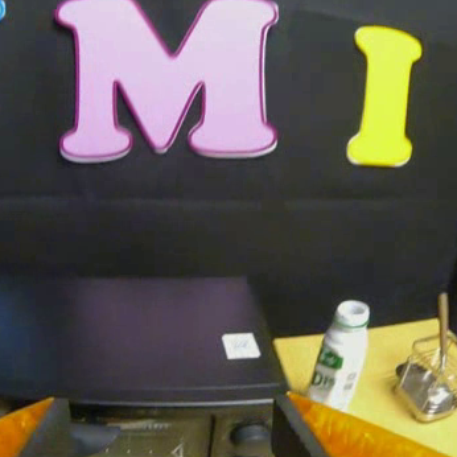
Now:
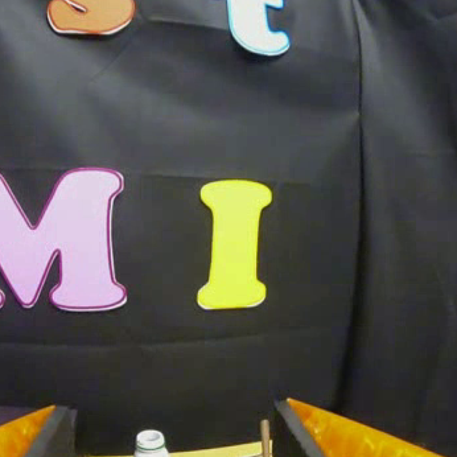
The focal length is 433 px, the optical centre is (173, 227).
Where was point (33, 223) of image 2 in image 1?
[173, 51]
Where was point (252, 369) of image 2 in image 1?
[388, 238]
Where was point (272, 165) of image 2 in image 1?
[420, 22]
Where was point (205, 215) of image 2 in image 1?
[359, 60]
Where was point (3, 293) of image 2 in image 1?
[131, 135]
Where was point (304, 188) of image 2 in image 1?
[449, 50]
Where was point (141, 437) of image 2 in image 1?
[343, 310]
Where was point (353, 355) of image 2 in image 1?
out of view
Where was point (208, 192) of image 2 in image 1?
[362, 35]
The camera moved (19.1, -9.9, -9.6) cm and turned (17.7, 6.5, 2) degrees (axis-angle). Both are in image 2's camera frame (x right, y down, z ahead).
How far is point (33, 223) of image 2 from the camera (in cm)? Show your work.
Same point in image 1: (173, 51)
Lens distortion: too large to triangulate
Depth ≈ 85.7 cm
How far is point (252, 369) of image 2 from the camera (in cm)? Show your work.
Same point in image 1: (388, 238)
Lens distortion: too large to triangulate
Depth ≈ 96.7 cm
